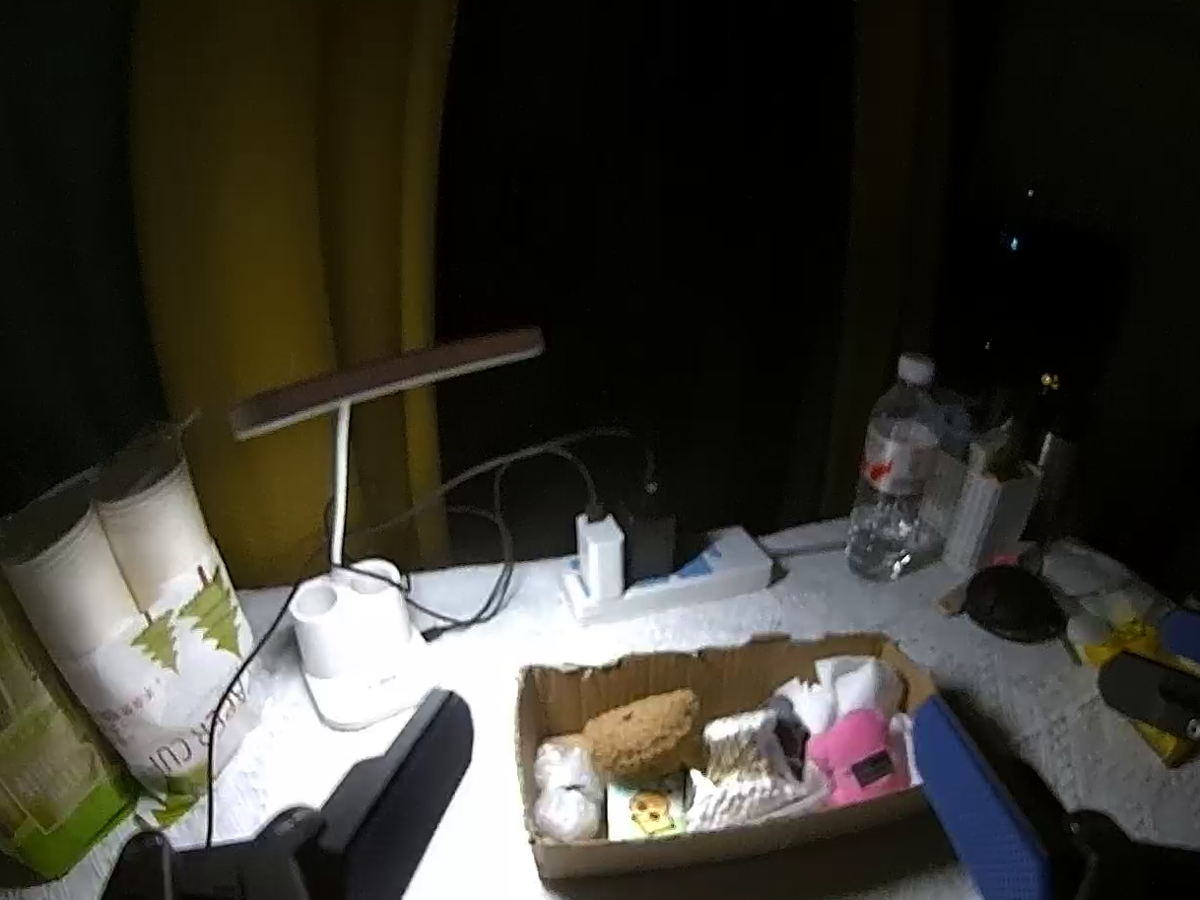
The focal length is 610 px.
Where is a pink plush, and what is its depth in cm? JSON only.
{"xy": [858, 756], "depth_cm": 34.7}
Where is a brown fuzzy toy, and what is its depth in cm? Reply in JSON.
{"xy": [644, 738], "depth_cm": 32.3}
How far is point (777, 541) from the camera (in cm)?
64.0
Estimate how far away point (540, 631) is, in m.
0.497
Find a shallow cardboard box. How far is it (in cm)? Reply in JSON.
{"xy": [557, 699], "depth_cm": 38.4}
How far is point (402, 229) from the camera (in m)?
0.445
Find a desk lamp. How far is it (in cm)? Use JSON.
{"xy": [366, 658], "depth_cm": 41.1}
